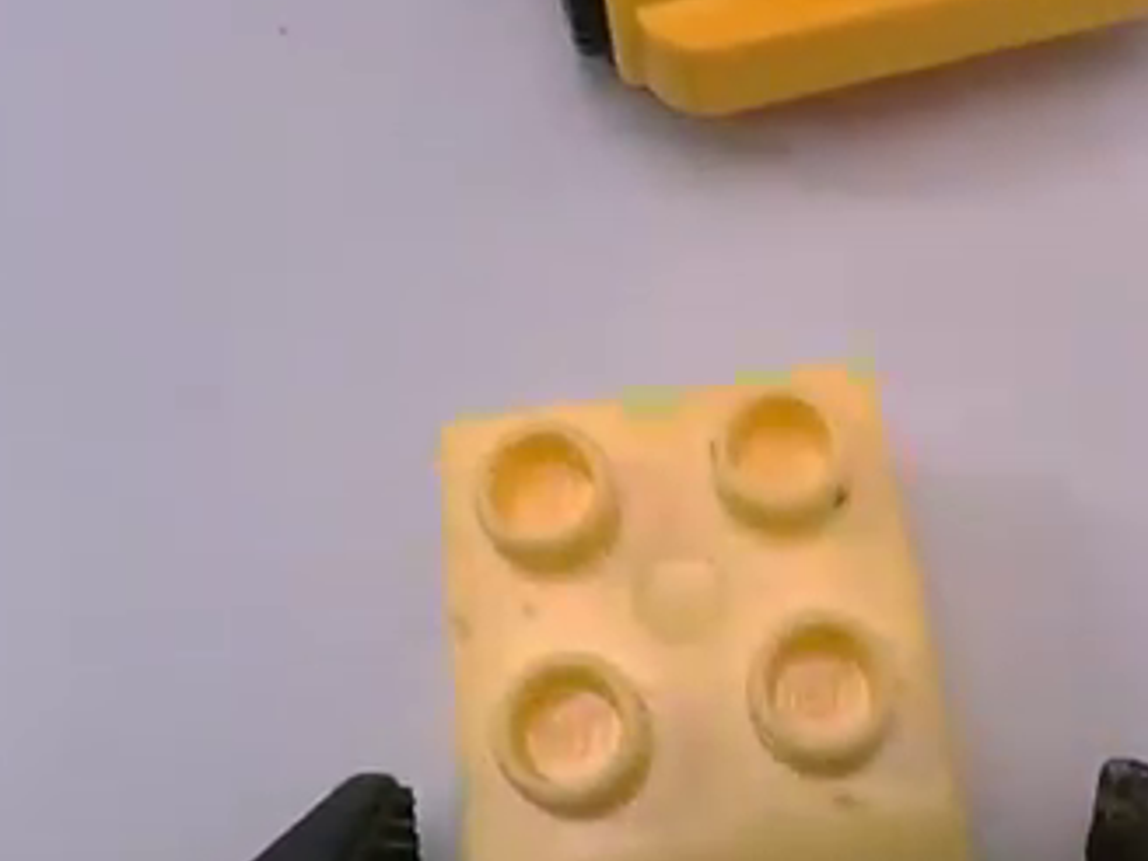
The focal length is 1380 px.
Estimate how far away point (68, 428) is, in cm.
12.2
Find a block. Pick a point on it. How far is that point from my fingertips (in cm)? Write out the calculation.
Where the fingertips would meet: pixel (749, 848), depth ≈ 9.5 cm
Block: pixel (715, 817), depth ≈ 8.5 cm
Ahead = object depth - fingertip depth = 8.5 - 9.5 = -1.0 cm
Right of the fingertips ≈ -0.2 cm
Down from the fingertips ≈ -0.5 cm
Straight-line distance = √(ahead² + right² + down²) = √((-1.0)² + (-0.2)² + (-0.5)²) = 1.1 cm
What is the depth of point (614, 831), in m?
0.085
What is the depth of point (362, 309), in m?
0.126
